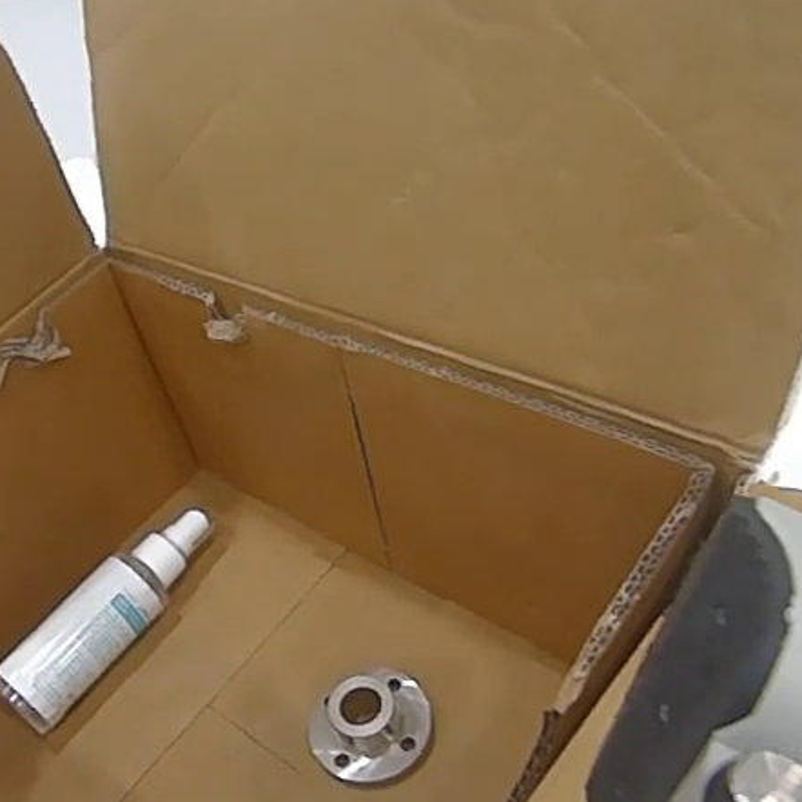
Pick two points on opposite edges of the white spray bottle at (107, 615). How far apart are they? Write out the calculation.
Real size ~ 13.8 cm
Edge pixels: (14, 709), (208, 515)
Size in the image = sqrt((208 - 14)**2 + (709 - 515)**2) = 274 px
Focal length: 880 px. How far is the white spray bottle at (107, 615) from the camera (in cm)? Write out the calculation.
Depth = focal length * real size / size in the image = 880 * 13.8 / 274 = 44.3 cm
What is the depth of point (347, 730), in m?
0.373
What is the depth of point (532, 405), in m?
0.289
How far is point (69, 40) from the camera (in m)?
2.710
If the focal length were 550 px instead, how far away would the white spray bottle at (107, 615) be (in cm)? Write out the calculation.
Depth = focal length * real size / size in the image = 550 * 13.8 / 274 = 27.7 cm
